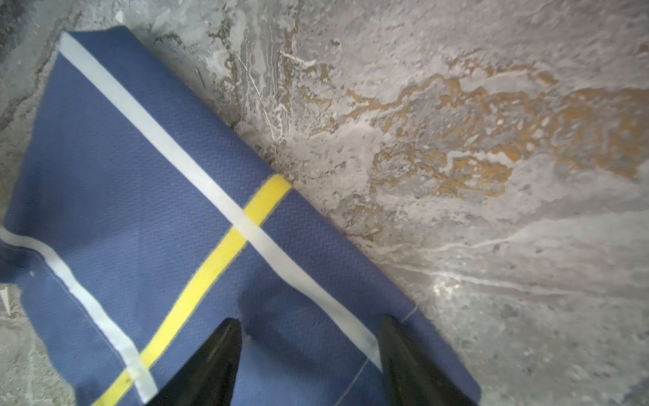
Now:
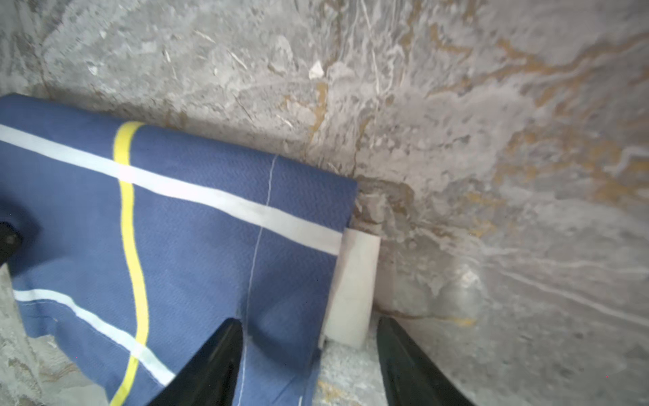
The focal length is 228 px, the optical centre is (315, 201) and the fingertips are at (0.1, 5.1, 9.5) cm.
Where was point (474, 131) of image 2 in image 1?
[347, 157]
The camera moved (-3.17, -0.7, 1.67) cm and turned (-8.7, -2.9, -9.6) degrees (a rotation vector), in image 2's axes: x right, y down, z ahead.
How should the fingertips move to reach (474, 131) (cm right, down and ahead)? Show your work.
In image 1: (347, 157)
Lens distortion: small
Corrected for the turn = (347, 157) rotated by (8.7, 2.9, 9.6) degrees = (371, 127)
Parallax in x = 371 − 474 = -103 px
Pixels from centre = 371 − 315 = 56 px
Depth = (focal length × move right − pixels from centre × move ahead) ÷ parallax = (228 × (-3.17) − 56 × 1.67) ÷ (-103) = (-722.76 − 93.52) ÷ (-103) = -816.28 ÷ (-103) = 7.9 cm
Right of the camera ≈ 5.6 cm
Down from the camera ≈ -2.3 cm
From the fingertips = (right, down, depth) − fingertips = (5.6, -2.3, 7.9) − (0.1, 5.1, 9.5) = (5.5, -7.4, -1.6) cm
If I closed now, would that point be between the fingertips? no
